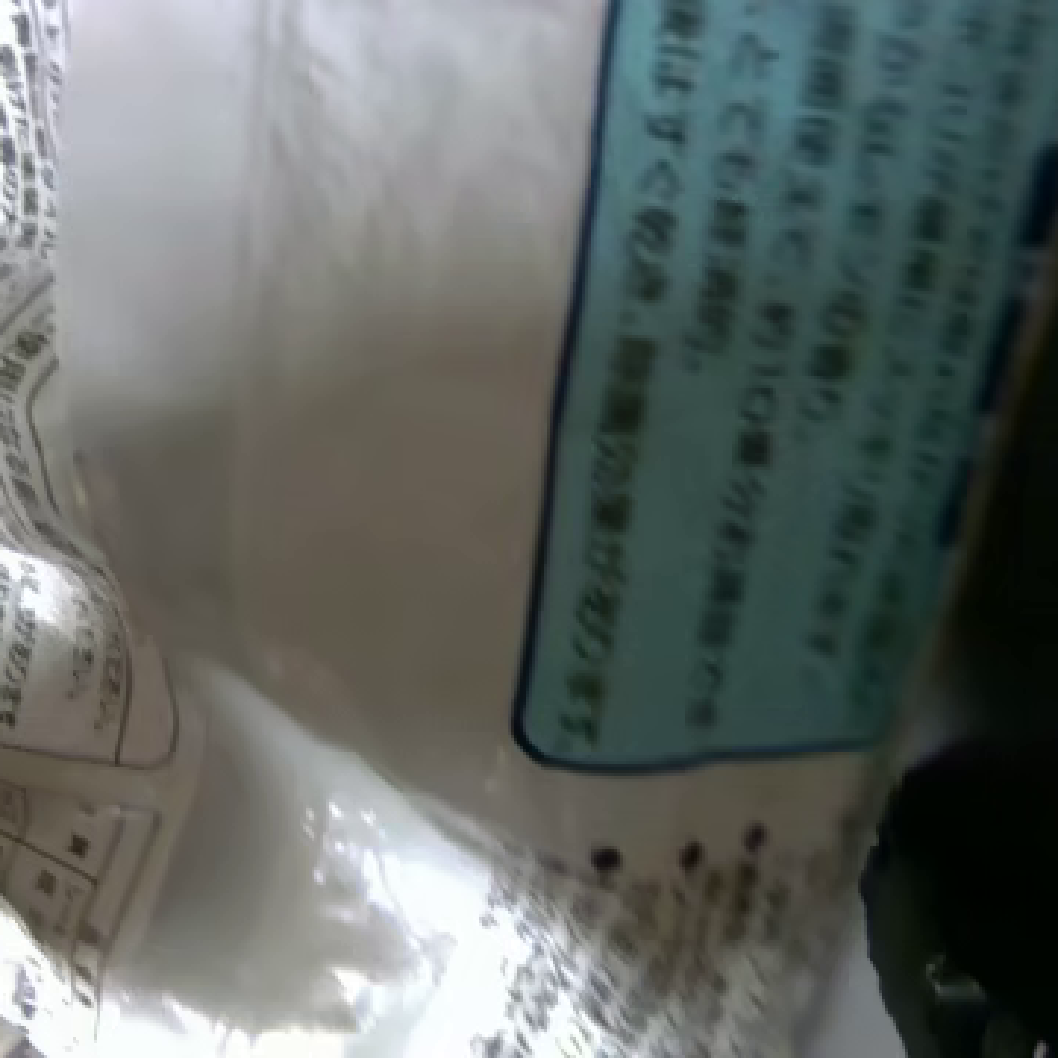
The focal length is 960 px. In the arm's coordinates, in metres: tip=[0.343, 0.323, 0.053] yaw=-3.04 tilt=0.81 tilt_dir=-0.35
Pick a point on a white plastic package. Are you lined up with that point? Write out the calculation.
White plastic package: pixel (342, 442)
Going straight down, the gripper lands at: (401, 867)
Error right in the image ≈ 0.014 m, ignoring height (the point only appears left of the landing spot because of the viewpoint)
Error up in the image ≈ 0.043 m
Image right, in the arm's axes = (cos(yaw), sin(yaw)) = (cos(-3.04), sin(-3.04)) = (-0.995, -0.101)
Image up, in the arm's axes = (-sin(yaw), cos(yaw)) = (0.101, -0.995)
Move = error right × image right + error up × image up = 0.014 × (-0.995, -0.101) + 0.043 × (0.101, -0.995) = (-0.010, -0.044) m
Goal = tip + move = (0.343, 0.323) + (-0.010, -0.044) = (0.333, 0.279) m
Length of the move = √((-0.010)² + (-0.044)²) = 0.045 m
Lined up (within 0.02 m)? 0.045 ≥ 0.02, so no
